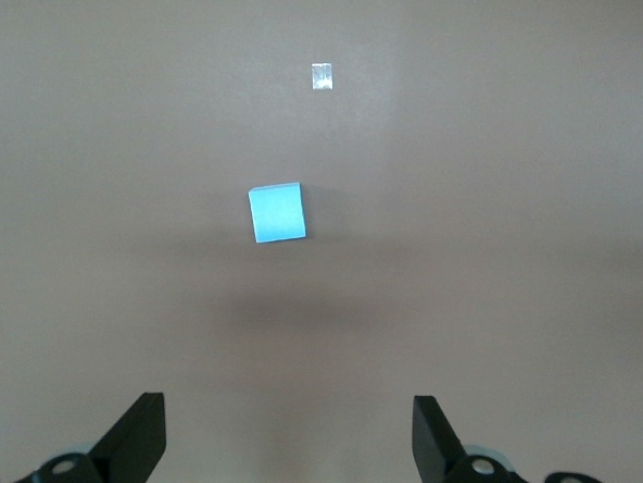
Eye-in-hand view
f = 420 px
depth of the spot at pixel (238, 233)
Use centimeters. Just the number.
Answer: 55.0
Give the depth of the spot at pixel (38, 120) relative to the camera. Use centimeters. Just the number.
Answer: 51.1
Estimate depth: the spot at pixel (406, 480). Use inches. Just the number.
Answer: 25.2
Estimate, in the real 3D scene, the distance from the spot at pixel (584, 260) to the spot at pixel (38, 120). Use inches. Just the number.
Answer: 28.8
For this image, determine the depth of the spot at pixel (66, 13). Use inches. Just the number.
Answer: 19.1
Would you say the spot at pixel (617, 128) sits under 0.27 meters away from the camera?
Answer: No
